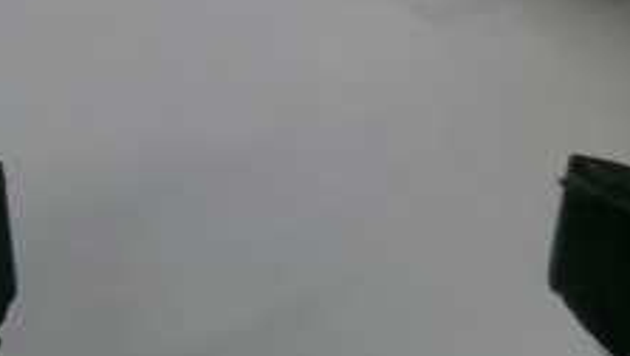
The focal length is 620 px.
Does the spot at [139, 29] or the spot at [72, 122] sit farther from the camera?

The spot at [139, 29] is the more distant one.

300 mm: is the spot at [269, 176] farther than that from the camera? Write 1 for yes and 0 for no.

0

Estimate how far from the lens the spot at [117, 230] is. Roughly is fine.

It's 186 mm away.

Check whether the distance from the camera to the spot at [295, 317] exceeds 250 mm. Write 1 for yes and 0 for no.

0

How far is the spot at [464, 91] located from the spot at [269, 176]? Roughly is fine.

Best guess: 102 mm.

